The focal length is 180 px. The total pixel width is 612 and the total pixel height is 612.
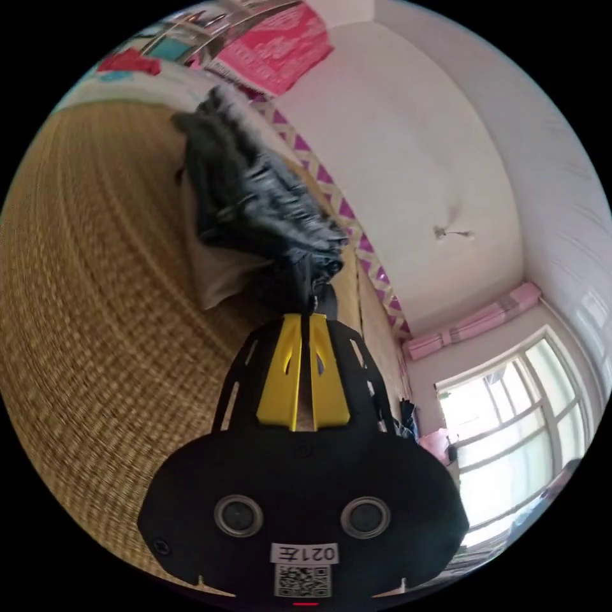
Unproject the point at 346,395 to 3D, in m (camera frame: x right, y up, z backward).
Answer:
(0.016, -0.035, -0.068)

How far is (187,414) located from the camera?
11.6 centimetres

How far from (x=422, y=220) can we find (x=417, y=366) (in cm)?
168.5

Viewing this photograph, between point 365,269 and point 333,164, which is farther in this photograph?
point 365,269

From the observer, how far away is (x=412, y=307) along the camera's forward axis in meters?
2.012

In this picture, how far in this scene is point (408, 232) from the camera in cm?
157.4

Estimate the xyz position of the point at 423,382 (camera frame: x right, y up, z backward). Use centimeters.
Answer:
(135.6, -83.0, -174.5)

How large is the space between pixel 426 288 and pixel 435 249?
18.68 inches

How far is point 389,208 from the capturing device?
1.497 m

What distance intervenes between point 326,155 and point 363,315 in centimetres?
158.4

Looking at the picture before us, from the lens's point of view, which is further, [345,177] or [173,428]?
[345,177]

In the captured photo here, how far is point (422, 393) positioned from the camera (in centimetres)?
165.9

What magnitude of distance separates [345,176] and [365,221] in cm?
49.4

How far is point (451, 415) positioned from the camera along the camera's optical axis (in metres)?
1.334

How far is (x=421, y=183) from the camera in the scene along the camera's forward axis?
4.151ft

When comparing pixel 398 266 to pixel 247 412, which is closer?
pixel 247 412

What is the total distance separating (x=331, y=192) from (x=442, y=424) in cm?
252.6

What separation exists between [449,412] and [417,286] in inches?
58.18

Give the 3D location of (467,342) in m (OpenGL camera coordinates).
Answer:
(1.971, -0.387, -1.663)

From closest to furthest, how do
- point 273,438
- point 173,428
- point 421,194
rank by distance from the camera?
point 273,438
point 173,428
point 421,194

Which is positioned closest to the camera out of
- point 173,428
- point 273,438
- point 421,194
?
point 273,438

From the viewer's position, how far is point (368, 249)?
5.795ft

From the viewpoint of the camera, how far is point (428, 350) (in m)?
1.922
